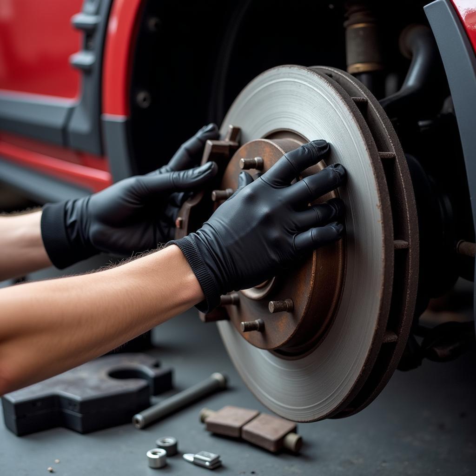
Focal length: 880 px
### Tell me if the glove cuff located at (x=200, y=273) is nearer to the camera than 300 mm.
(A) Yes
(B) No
(B)

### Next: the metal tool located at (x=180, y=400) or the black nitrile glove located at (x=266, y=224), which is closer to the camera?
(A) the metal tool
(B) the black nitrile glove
(B)

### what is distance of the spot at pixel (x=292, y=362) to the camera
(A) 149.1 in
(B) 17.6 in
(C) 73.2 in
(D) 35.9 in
(D)

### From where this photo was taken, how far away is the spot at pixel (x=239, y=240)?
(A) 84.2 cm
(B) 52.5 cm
(A)

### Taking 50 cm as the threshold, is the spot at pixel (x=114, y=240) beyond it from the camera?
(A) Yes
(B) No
(A)

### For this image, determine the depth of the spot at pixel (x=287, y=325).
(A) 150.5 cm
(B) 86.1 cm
(B)

